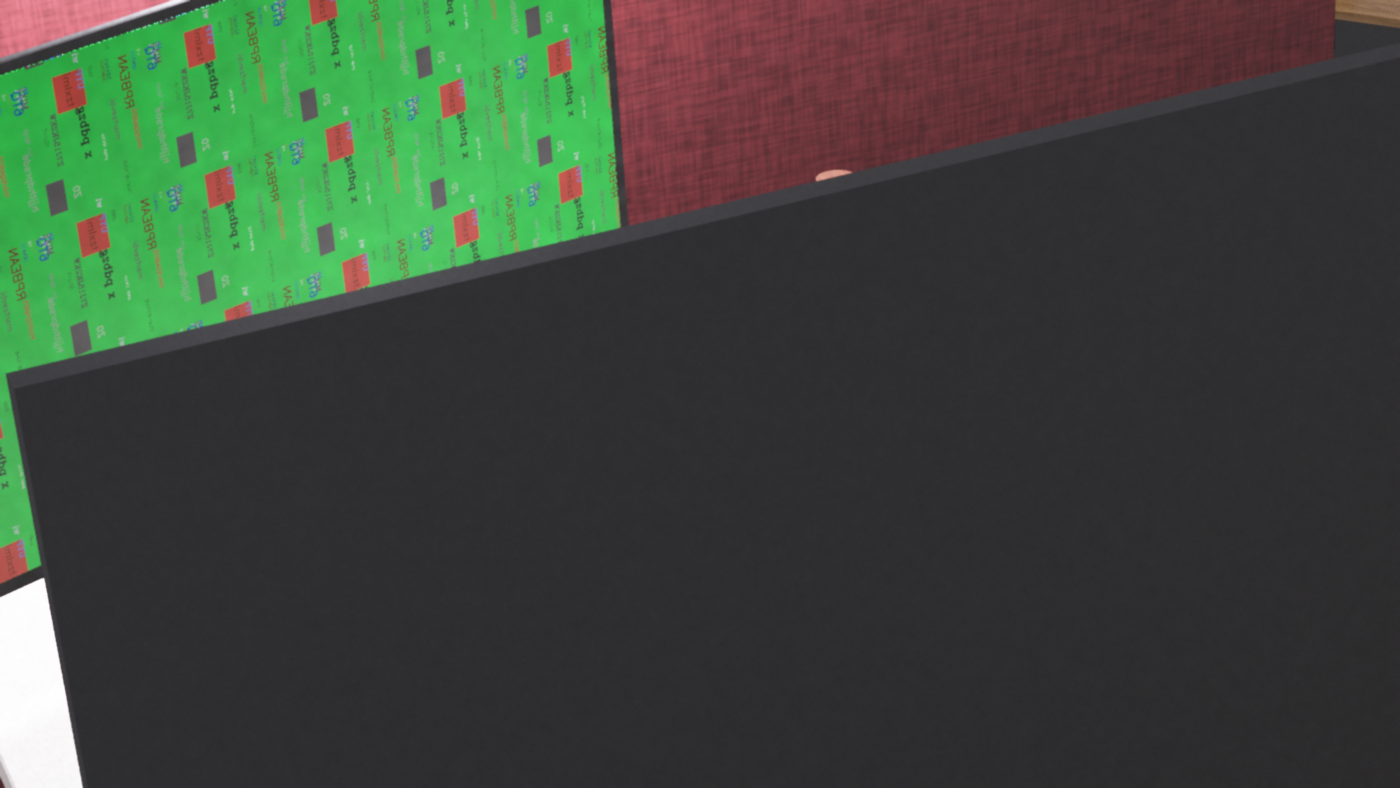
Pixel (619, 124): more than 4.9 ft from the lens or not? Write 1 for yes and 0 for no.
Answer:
1
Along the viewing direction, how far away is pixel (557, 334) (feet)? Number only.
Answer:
5.4
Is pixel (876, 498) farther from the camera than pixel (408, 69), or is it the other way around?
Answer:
pixel (408, 69)
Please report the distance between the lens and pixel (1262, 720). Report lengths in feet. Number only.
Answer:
6.6
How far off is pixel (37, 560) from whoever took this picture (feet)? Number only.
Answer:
7.1
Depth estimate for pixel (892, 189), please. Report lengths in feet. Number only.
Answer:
5.6
